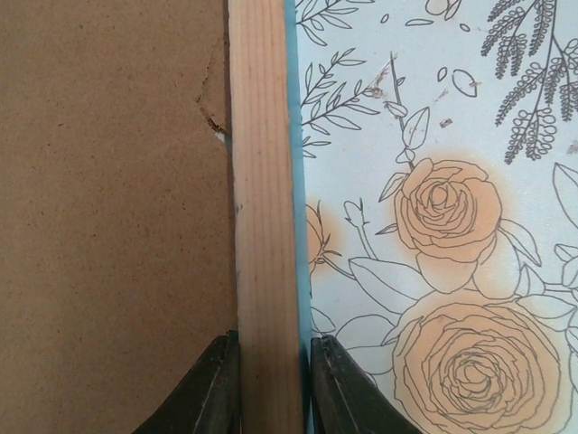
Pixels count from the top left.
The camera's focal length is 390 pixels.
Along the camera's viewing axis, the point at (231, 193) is 112 mm out.
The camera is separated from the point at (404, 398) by 102 mm.
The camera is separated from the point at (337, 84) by 112 mm.
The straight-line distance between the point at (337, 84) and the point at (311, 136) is 17 mm.
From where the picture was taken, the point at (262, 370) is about 93 mm away.
